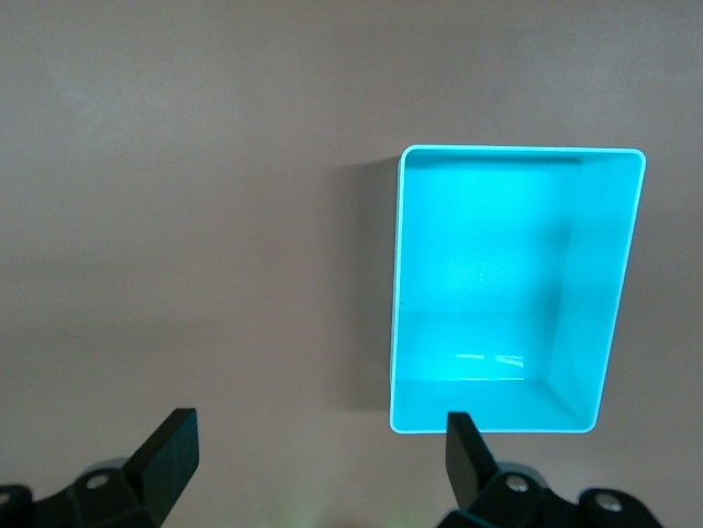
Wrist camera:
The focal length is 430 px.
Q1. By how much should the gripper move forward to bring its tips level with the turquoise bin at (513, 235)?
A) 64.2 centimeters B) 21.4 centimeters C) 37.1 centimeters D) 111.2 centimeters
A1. C) 37.1 centimeters

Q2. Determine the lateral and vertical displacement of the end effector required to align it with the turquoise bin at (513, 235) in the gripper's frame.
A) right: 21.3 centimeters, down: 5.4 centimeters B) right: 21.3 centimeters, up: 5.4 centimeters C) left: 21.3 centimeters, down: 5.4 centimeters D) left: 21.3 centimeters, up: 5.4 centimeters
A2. B) right: 21.3 centimeters, up: 5.4 centimeters

